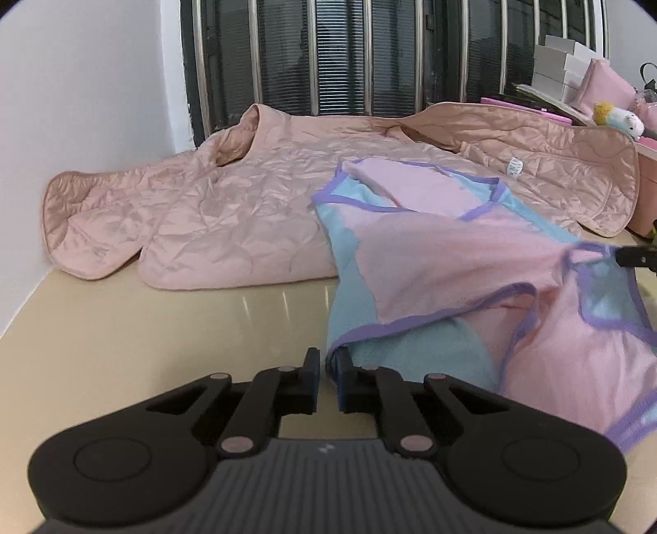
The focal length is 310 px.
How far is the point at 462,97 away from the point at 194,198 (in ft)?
2.38

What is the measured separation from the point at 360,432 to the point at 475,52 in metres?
0.91

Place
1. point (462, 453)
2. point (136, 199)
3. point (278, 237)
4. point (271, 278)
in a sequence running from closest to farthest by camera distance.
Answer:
1. point (462, 453)
2. point (271, 278)
3. point (278, 237)
4. point (136, 199)

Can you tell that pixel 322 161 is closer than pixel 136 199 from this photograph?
No

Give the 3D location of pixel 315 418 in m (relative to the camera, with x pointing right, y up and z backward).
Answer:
(-0.007, -0.071, -0.147)

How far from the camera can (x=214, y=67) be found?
0.62 m

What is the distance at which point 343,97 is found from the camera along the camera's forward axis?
68.7 cm

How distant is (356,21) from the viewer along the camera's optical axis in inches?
22.26

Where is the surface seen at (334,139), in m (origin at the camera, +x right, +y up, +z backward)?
(0.011, 0.302, -0.616)

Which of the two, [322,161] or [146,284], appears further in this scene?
[322,161]

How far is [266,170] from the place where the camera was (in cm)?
45.5

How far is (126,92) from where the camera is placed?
1.454ft

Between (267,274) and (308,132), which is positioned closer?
(267,274)

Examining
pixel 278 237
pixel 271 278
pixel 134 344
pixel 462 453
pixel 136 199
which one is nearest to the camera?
pixel 462 453

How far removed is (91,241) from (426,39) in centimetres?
91.3

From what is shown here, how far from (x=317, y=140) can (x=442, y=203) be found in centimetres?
39.3

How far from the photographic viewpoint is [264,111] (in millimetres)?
576

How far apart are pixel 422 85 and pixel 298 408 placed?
31.41 inches

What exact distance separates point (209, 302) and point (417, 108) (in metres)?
0.72

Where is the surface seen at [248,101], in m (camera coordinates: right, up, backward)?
(-0.208, 0.458, -0.677)

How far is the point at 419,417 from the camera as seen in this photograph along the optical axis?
0.227 ft

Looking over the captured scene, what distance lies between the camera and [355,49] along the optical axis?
2.001ft

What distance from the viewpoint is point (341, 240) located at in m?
0.25
